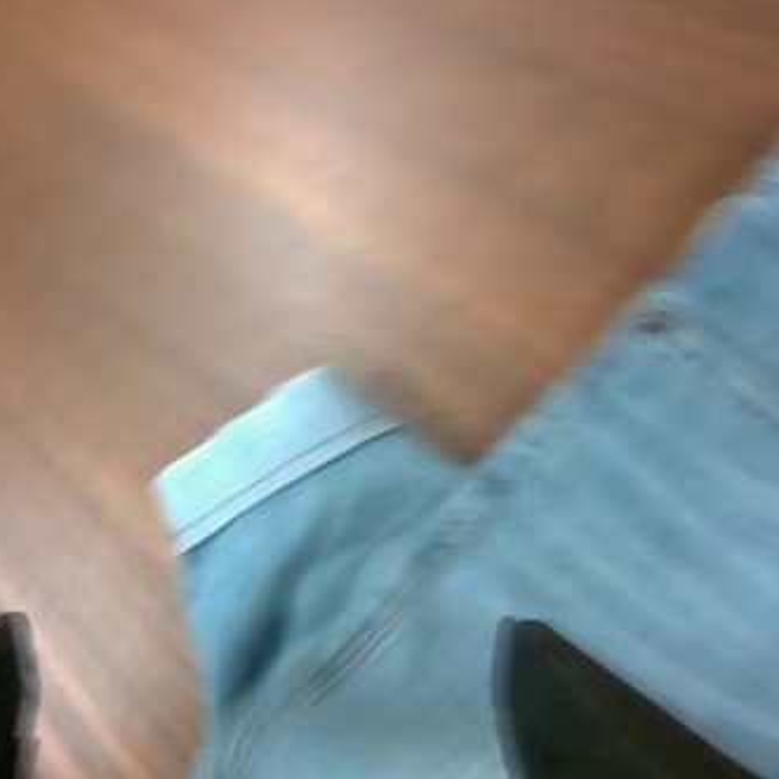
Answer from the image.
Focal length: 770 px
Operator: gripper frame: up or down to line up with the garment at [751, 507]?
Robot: In the gripper frame, the vertical direction toward the garment at [751, 507] is down.
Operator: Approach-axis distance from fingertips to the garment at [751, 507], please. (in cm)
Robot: Ignoring sideways offset, the garment at [751, 507] is ahead of the fingertips along the tool axis by 13.8 cm.
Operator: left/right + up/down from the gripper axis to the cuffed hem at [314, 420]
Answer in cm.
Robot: To line the gripper up with the cuffed hem at [314, 420] in its own frame, it should move 1.1 cm to the right and 6.3 cm down.
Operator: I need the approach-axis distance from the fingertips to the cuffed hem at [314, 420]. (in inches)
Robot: To be level with the cuffed hem at [314, 420], the gripper must still advance 7.1 in.
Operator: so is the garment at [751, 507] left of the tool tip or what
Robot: No.
